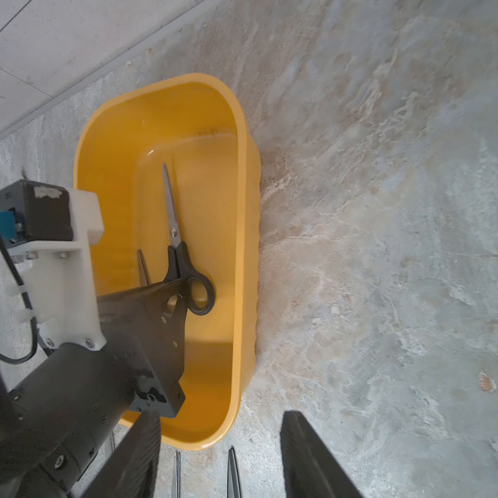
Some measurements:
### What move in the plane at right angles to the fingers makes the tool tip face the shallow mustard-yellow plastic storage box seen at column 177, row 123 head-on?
Move 4.1 centimeters left and 8.1 centimeters up to align with the shallow mustard-yellow plastic storage box seen at column 177, row 123.

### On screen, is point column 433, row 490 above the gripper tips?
No.

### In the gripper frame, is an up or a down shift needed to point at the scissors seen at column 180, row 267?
To aim directly at the scissors seen at column 180, row 267, the end effector must shift, in its own frame, down.

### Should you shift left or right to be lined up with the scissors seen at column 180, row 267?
Left, no doubt.

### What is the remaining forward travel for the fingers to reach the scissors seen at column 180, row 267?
Estimated 17.2 centimeters.

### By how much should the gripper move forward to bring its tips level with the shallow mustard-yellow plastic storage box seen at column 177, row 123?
21.8 centimeters.

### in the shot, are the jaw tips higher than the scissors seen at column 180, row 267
No.

